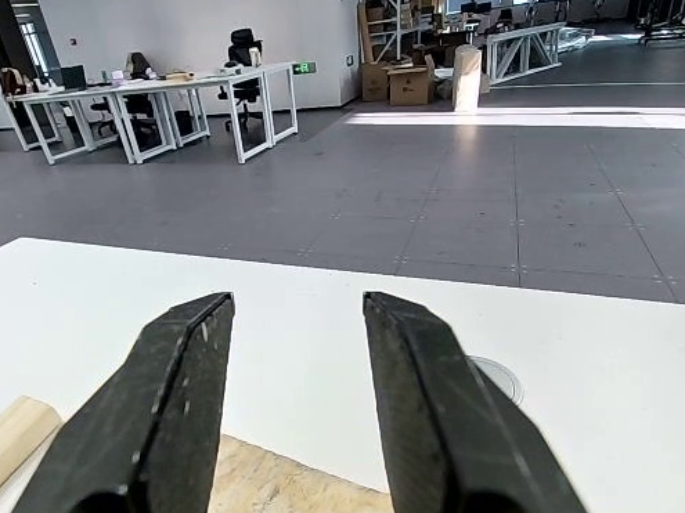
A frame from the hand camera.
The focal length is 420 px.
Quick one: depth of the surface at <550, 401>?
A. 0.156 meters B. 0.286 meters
B
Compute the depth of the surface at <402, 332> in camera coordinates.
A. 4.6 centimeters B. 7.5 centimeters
B
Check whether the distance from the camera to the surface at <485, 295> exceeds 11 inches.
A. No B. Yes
B
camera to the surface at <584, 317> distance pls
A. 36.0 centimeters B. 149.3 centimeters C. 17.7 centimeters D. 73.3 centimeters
A
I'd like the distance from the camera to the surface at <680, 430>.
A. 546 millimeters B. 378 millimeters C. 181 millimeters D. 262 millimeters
D
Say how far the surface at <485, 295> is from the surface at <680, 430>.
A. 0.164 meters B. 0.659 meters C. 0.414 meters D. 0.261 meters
A
